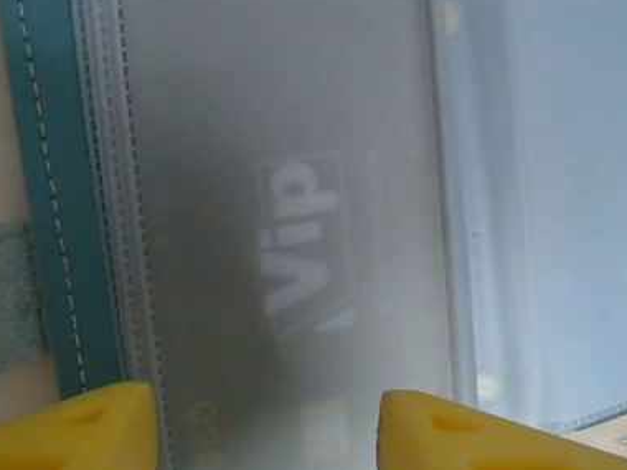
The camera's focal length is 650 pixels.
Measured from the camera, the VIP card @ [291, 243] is 0.107 m away.
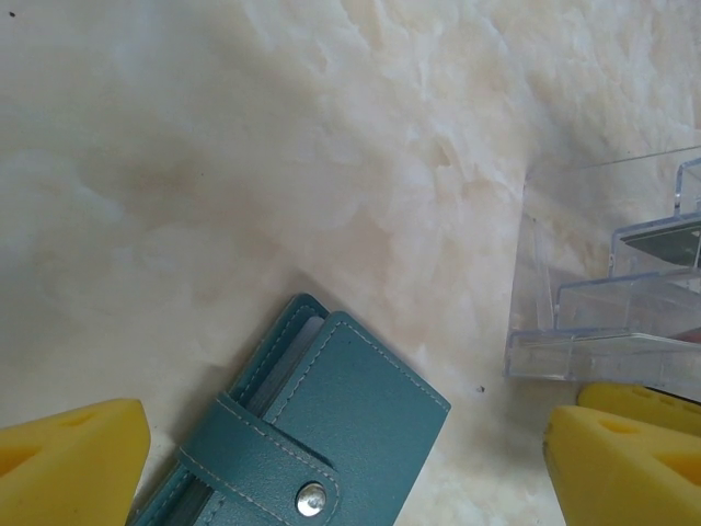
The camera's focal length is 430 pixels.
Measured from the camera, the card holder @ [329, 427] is 0.134 m away.
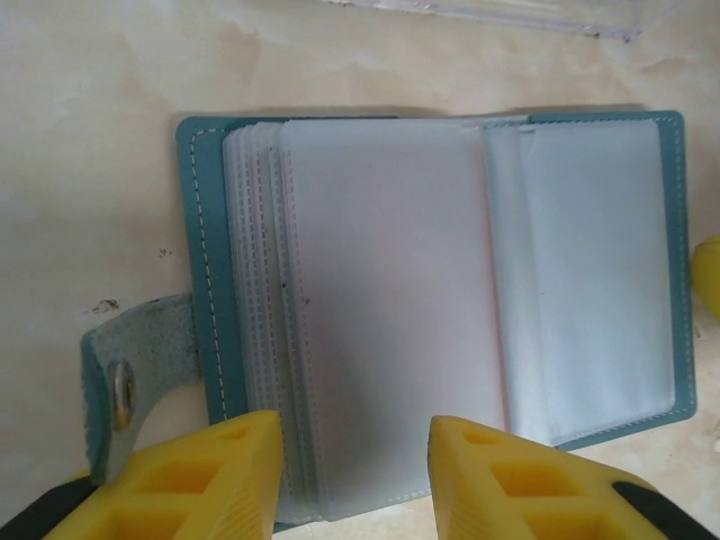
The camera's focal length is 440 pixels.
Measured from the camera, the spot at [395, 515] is 0.124 m away.
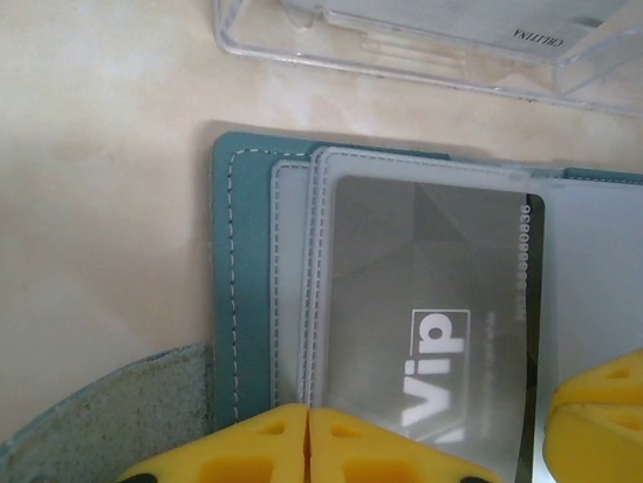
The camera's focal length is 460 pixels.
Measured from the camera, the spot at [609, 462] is 0.085 m away.
